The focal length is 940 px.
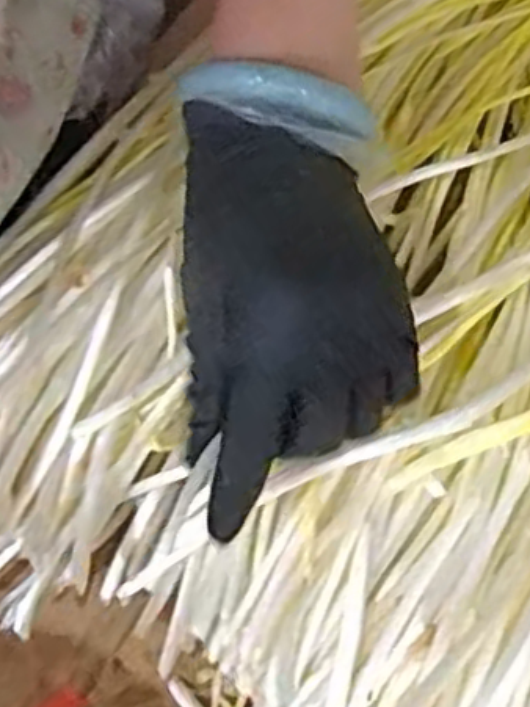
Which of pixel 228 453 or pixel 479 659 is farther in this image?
pixel 479 659

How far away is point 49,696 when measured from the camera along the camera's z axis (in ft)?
1.237

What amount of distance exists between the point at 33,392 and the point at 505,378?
177mm

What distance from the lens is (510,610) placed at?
34.2 centimetres

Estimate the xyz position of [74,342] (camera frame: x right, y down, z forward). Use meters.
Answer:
(-0.069, -0.005, 0.358)

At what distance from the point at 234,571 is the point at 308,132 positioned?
0.167 m

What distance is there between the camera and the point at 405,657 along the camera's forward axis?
33.8cm

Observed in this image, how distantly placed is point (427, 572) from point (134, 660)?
0.119 m

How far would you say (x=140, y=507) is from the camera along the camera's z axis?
0.381m

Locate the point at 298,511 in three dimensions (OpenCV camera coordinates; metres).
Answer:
(0.013, 0.058, 0.356)

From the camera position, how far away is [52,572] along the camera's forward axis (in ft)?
1.174

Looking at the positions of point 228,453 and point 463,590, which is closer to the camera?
point 228,453

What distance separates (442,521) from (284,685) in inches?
3.13

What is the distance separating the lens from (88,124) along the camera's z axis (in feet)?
1.443

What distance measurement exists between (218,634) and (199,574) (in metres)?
0.023

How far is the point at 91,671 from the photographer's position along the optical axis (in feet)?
1.240

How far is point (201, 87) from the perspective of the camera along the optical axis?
1.024ft

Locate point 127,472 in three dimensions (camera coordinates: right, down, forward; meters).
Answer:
(-0.050, 0.044, 0.365)

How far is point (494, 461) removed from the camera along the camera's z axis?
0.353 metres
